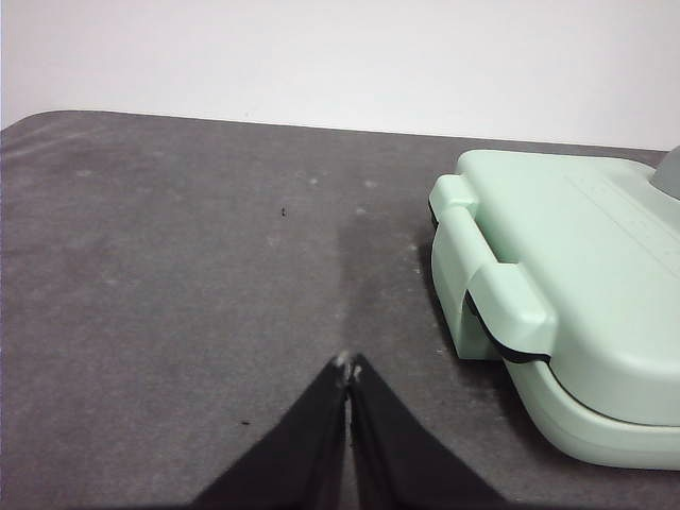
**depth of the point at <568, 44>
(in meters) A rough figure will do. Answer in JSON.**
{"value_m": 0.67}

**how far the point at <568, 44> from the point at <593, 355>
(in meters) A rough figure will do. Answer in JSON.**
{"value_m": 0.61}

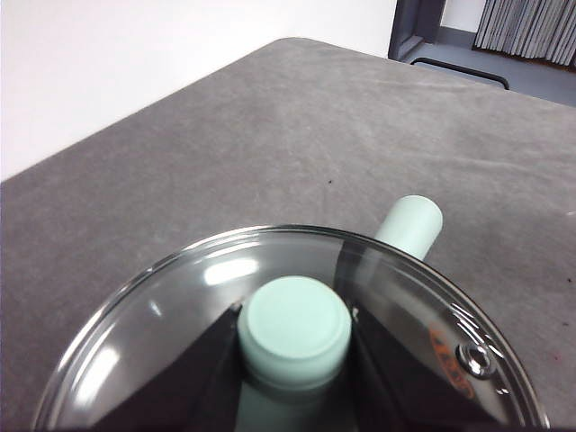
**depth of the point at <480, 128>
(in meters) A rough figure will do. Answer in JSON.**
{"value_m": 0.56}

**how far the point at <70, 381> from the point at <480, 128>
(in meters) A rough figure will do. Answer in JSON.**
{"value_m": 0.56}

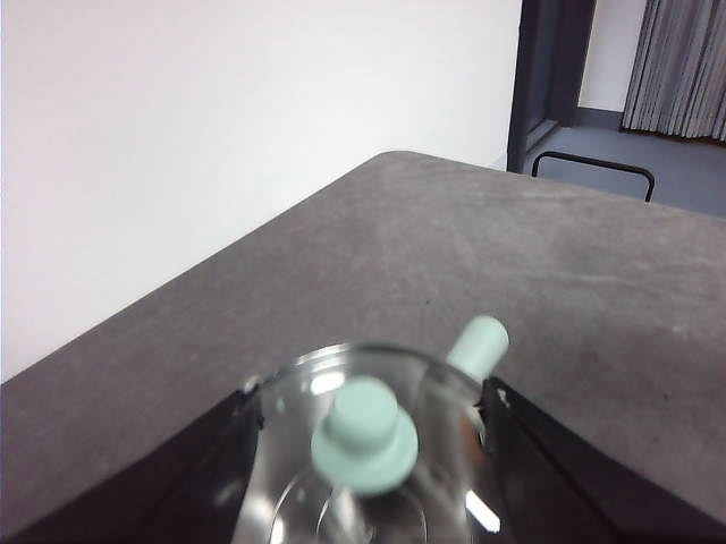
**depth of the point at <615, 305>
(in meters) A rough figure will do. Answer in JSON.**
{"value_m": 0.57}

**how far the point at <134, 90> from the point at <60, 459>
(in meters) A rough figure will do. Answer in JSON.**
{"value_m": 0.36}

